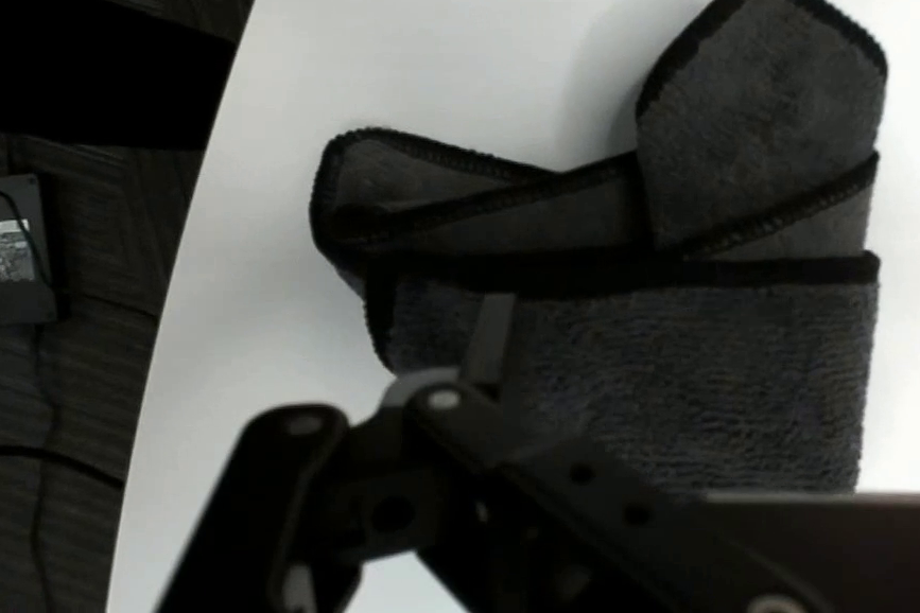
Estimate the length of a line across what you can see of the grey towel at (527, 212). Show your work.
Real span ≈ 14.5 cm
Edges: (312, 204), (866, 226)
Span in pixels = √((866 - 312)² + (226 - 204)²) = 554 px
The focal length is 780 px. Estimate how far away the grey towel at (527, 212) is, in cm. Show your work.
Depth = focal length × real span / span in pixels = 780 × 14.5 / 554 = 20.4 cm
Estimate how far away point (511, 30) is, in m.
0.232
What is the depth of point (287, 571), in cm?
8.2
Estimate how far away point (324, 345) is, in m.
0.242
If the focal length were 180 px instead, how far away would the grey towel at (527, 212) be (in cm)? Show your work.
Depth = focal length × real span / span in pixels = 180 × 14.5 / 554 = 4.7 cm
